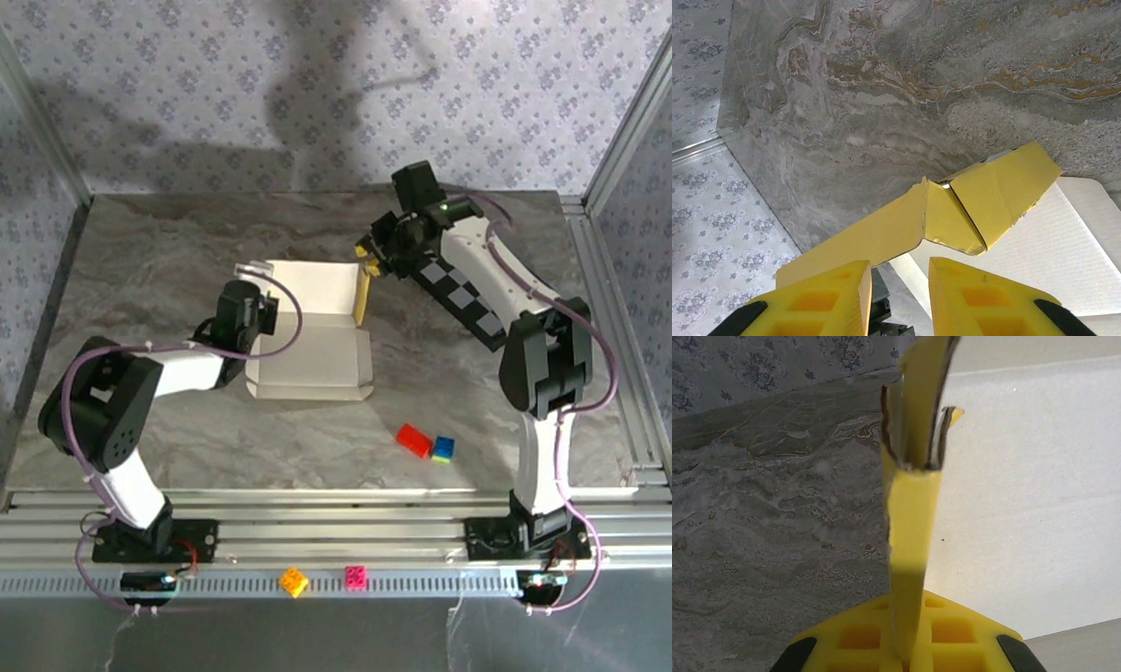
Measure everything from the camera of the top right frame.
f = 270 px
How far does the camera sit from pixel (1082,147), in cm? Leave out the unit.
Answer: 18.8
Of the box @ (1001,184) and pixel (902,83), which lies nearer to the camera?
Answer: box @ (1001,184)
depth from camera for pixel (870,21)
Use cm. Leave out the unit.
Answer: 24.9
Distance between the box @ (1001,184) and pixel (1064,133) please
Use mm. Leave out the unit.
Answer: 84
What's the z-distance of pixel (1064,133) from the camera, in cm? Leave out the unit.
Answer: 19.2
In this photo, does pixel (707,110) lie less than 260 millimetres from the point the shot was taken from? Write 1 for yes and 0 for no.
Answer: 0
